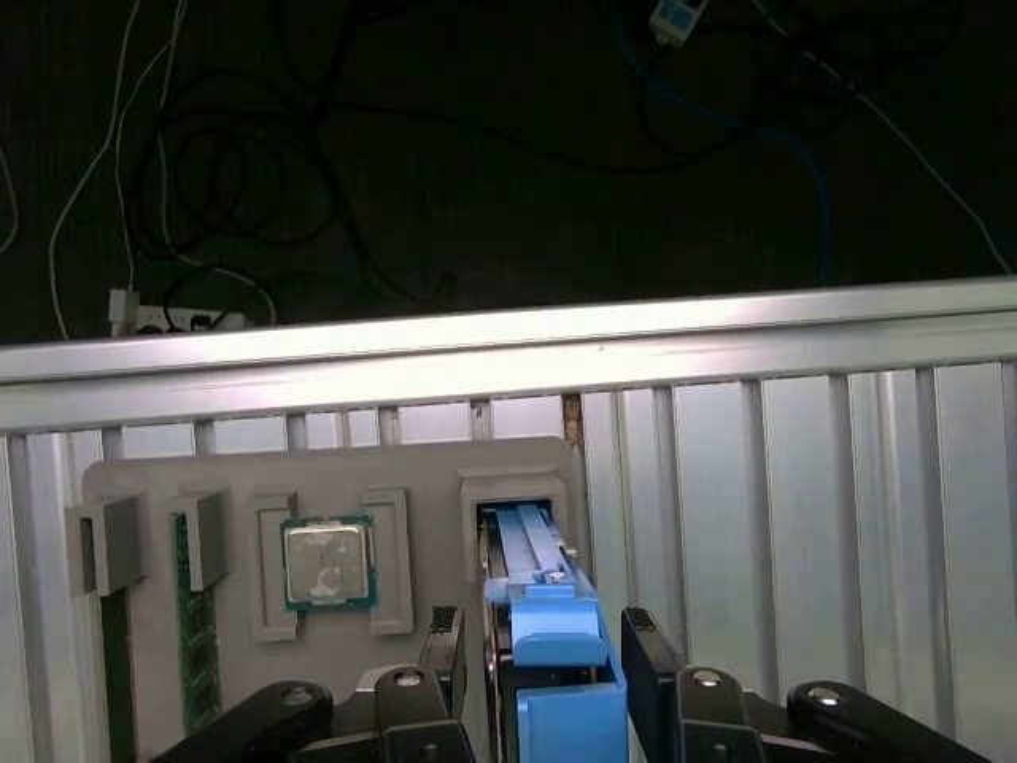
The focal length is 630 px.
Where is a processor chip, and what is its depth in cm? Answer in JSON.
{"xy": [329, 563], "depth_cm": 25.1}
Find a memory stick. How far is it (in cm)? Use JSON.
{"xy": [196, 622], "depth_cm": 24.6}
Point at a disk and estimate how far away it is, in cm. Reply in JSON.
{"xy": [560, 658], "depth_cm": 12.3}
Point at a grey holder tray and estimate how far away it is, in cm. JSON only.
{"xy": [240, 479], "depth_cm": 26.2}
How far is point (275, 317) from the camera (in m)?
1.099
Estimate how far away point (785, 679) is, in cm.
28.0
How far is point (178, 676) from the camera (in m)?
0.262
